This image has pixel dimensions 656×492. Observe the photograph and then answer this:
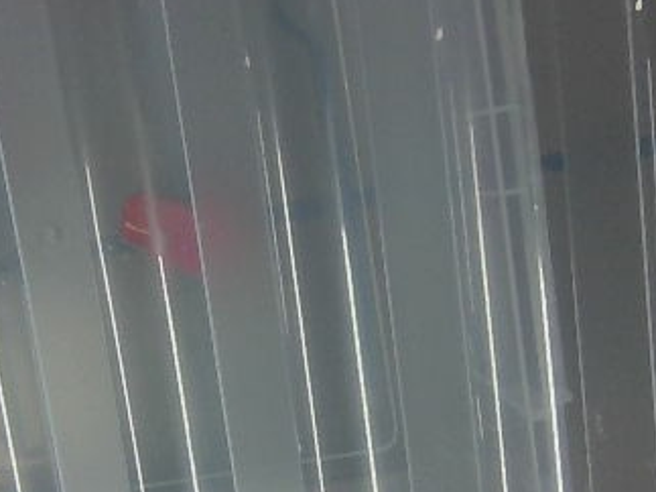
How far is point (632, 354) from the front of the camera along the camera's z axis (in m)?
0.499

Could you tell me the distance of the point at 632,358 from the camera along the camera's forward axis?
19.65 inches

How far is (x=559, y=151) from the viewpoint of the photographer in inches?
19.16

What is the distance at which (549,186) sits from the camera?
0.488 meters
